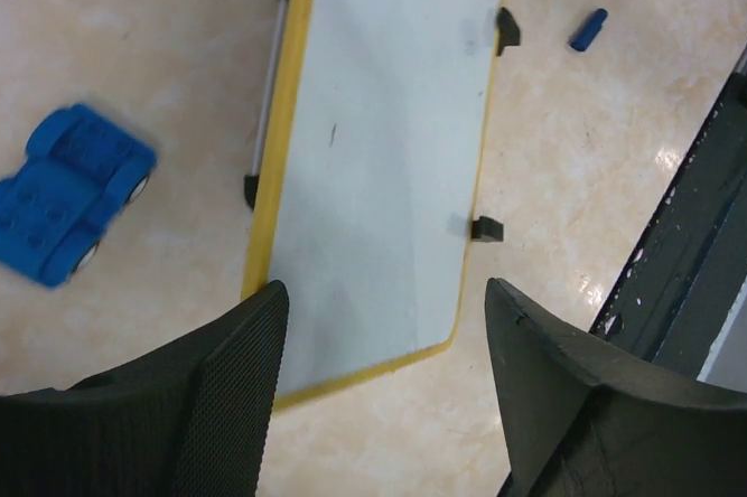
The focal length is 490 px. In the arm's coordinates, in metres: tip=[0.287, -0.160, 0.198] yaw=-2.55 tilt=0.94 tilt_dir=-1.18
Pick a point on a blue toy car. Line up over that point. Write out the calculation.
Blue toy car: at (36, 222)
Where the gripper would land: (352, 281)
Offset right in the image ≈ -0.146 m
Offset up in the image ≈ 0.026 m
Image right, in the arm's axes = (cos(yaw), sin(yaw)) = (cos(-2.55), sin(-2.55)) = (-0.830, -0.558)
Image up, in the arm's axes = (-sin(yaw), cos(yaw)) = (0.558, -0.830)
Move = offset right × image right + offset up × image up = -0.146 × (-0.830, -0.558) + 0.026 × (0.558, -0.830) = (0.136, 0.060) m
Target = tip + move = (0.287, -0.160) + (0.136, 0.060) = (0.423, -0.100) m
Distance to move = √(0.136² + 0.060²) = 0.149 m
Lined up before moving (within 0.02 m)? 0.149 ≥ 0.02, so no
